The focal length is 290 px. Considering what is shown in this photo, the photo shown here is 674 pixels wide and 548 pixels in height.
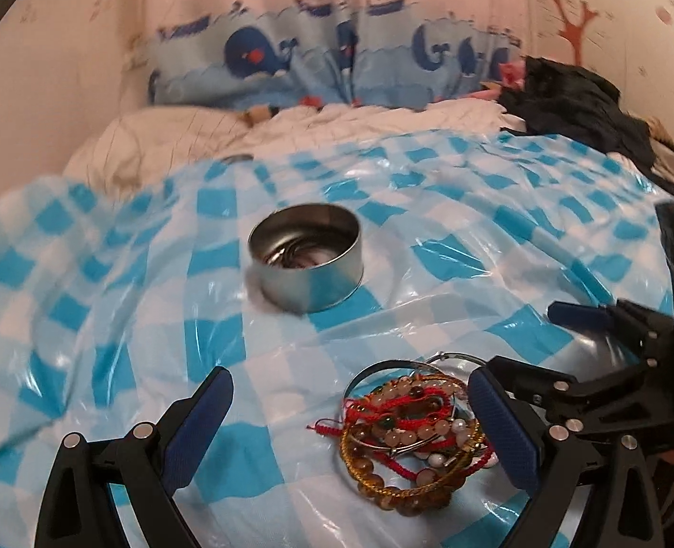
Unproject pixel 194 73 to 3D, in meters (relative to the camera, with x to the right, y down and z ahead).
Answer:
(-0.519, -0.729, 0.785)

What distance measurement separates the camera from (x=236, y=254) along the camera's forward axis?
0.979 feet

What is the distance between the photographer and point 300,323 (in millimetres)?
235

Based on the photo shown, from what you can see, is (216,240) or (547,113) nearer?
(216,240)

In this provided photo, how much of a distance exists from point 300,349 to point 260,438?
7.1cm

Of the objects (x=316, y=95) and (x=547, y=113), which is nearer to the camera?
(x=547, y=113)

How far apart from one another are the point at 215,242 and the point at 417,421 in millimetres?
281

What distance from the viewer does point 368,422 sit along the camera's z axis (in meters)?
0.134

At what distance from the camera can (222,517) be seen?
96 millimetres

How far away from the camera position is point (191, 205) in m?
0.331

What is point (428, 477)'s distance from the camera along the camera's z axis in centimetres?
10.8

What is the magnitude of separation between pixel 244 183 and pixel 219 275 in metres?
0.189

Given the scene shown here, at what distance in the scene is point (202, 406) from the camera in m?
0.084

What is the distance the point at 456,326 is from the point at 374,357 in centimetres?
6.9

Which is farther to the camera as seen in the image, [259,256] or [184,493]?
[259,256]

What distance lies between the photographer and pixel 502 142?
72.3 cm

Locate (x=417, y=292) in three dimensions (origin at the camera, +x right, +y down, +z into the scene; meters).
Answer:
(0.066, 0.015, 0.235)

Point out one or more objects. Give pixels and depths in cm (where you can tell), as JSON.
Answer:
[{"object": "blue-and-white checked plastic sheet", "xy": [127, 311], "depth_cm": 21.9}, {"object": "round metal tin", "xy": [308, 263]}]
